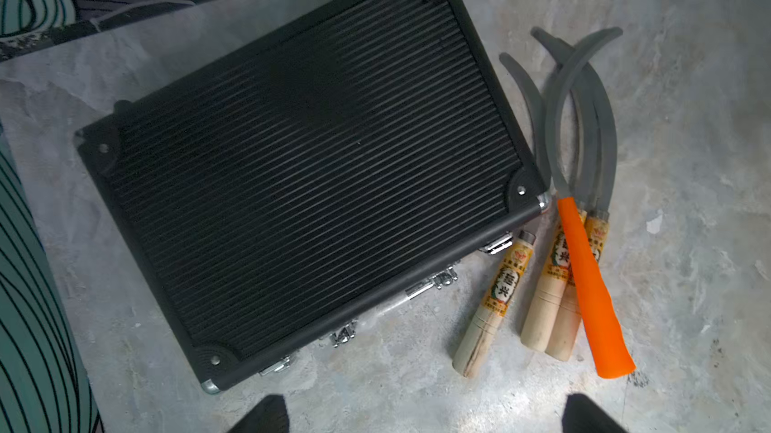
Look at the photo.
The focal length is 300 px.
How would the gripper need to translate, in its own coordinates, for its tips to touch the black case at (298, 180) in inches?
Left: 3.6 inches, then up: 0.7 inches, then forward: 6.0 inches
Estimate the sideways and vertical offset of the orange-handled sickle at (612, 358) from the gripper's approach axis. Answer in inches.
Right: 6.1 inches, then down: 4.4 inches
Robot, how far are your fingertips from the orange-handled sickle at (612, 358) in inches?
Roughly 8.8 inches
